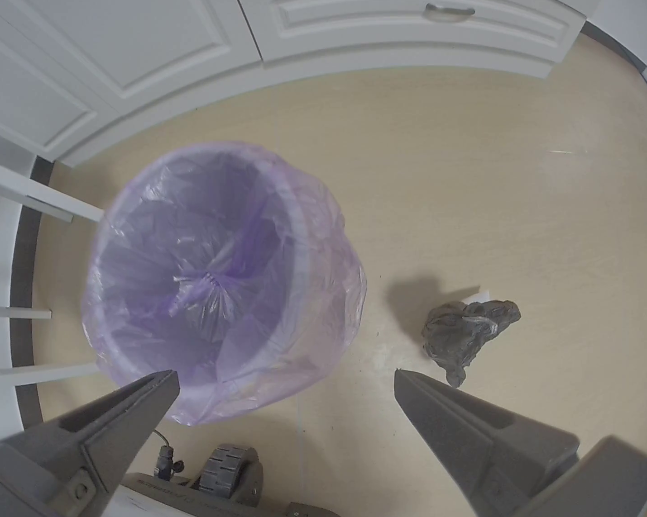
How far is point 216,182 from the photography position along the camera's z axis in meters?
0.20

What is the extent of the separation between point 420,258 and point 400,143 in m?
0.23

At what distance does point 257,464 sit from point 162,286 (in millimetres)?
353

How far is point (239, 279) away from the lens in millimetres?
233

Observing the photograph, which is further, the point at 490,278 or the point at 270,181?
the point at 490,278

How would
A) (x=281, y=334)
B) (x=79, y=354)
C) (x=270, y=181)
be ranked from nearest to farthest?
(x=281, y=334), (x=270, y=181), (x=79, y=354)

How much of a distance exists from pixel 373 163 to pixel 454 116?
0.23 meters

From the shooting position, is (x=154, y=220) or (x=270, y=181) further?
(x=154, y=220)

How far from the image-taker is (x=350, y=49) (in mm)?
413

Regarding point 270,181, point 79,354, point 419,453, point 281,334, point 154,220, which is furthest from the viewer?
point 79,354

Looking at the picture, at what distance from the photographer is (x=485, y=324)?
0.734ft

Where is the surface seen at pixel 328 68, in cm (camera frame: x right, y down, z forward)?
(3.0, -44.3, 46.3)

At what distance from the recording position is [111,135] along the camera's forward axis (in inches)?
18.66

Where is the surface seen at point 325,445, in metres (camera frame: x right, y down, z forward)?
(0.015, 0.328, 0.349)

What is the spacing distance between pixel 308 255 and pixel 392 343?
0.947ft

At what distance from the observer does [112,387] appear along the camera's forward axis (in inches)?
15.10

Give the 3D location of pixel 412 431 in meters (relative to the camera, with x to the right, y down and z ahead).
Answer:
(0.165, 0.295, 0.346)

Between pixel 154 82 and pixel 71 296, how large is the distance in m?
0.63

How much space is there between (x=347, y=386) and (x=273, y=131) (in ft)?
1.70

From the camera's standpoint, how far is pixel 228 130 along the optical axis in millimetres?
474

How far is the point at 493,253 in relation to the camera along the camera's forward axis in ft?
1.27

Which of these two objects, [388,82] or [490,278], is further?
[388,82]

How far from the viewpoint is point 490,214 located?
39.9cm
